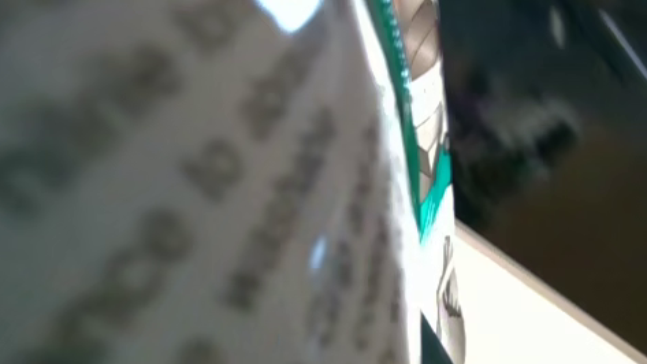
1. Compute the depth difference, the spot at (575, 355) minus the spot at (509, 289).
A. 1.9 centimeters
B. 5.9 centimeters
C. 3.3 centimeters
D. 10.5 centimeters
D.
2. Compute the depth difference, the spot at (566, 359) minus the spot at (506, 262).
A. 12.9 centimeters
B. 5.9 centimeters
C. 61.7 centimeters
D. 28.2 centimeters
A.
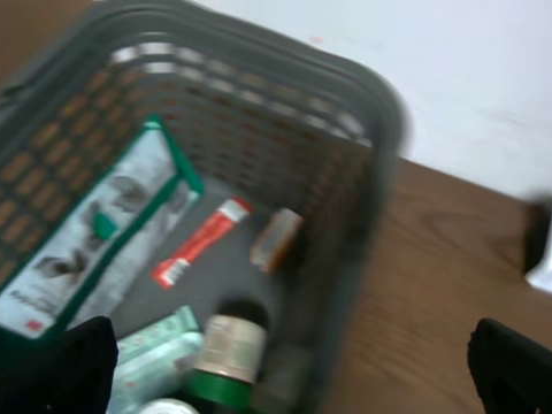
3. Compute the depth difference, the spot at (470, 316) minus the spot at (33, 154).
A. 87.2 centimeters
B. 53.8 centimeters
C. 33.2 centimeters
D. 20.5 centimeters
D.
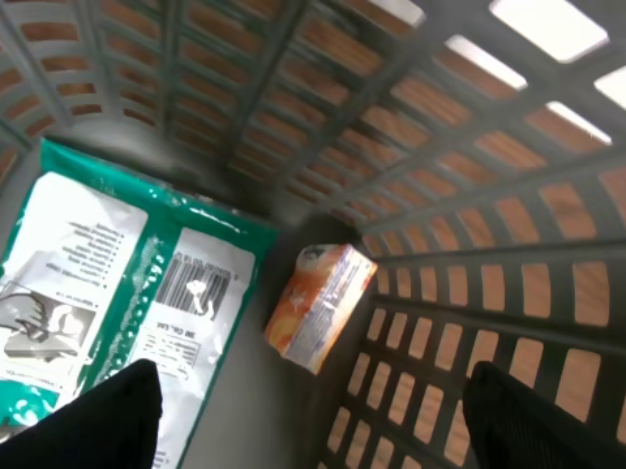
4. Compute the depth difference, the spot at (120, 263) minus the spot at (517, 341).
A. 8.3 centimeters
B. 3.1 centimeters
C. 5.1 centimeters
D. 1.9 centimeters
C.
